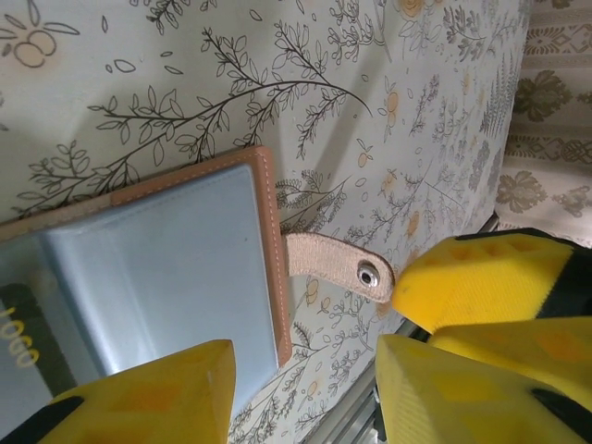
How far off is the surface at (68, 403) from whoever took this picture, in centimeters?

Depth: 6.2 centimeters.

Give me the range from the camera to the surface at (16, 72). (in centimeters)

That's 7.5 centimeters.

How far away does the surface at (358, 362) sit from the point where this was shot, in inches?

10.3 inches.

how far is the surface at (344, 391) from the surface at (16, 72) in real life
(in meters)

My estimate is 0.251 meters.

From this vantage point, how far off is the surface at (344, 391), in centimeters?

It's about 25.4 centimeters away.

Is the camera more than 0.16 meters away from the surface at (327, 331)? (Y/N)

Y

